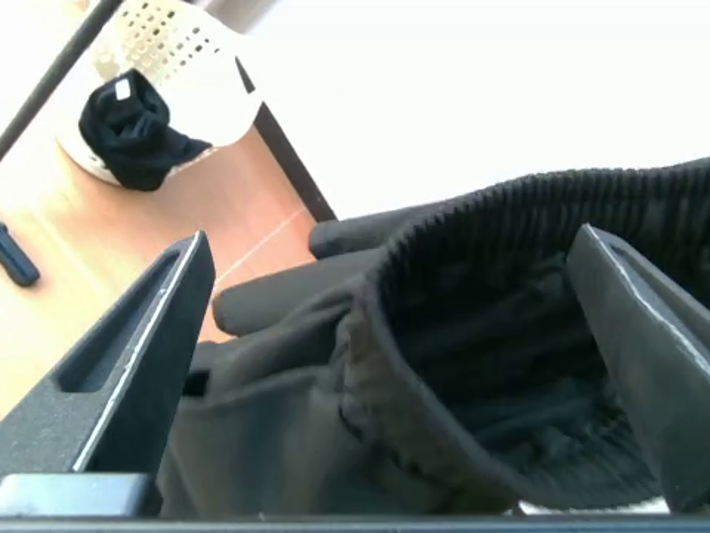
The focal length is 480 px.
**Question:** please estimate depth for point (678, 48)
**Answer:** 103.8 cm

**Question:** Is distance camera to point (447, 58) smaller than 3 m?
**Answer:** yes

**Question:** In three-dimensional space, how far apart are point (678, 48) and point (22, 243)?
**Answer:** 147.1 cm

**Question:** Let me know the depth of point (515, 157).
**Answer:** 132.0 cm

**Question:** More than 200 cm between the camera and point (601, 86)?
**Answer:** no

